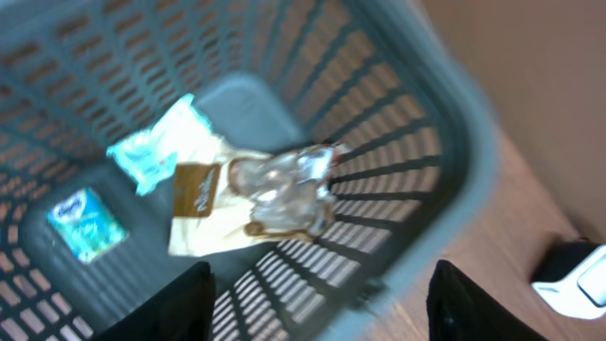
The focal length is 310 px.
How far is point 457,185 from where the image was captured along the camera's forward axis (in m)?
0.23

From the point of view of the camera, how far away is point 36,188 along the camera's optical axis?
1.139 ft

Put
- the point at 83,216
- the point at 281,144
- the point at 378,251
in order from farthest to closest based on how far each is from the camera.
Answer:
the point at 281,144 → the point at 83,216 → the point at 378,251

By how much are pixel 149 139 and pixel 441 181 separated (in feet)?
1.14

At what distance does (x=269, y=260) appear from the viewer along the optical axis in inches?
15.23

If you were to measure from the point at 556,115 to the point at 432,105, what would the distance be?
0.44 metres

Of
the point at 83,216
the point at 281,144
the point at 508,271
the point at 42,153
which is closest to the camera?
the point at 42,153

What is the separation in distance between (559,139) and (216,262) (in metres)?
0.61

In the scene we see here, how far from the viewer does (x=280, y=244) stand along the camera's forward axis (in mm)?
414

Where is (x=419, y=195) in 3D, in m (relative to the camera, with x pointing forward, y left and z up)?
(0.255, -0.096, -0.020)

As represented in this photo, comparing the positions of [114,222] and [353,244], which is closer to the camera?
[353,244]

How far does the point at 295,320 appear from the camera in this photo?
0.22m

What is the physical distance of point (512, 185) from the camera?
0.59 m

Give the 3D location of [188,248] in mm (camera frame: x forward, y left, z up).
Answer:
(357, 134, -90)

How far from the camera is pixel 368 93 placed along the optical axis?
0.30 meters

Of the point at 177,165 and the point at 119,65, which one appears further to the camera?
the point at 177,165

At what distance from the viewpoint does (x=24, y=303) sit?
0.30m

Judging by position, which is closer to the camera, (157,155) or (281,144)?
(157,155)

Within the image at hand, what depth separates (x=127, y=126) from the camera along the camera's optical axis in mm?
368

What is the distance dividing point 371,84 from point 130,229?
0.34 m

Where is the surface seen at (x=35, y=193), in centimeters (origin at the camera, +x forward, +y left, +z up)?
(35.1, 31.0, -2.6)

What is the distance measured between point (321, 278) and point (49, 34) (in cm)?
26.8

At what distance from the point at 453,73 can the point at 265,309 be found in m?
0.25
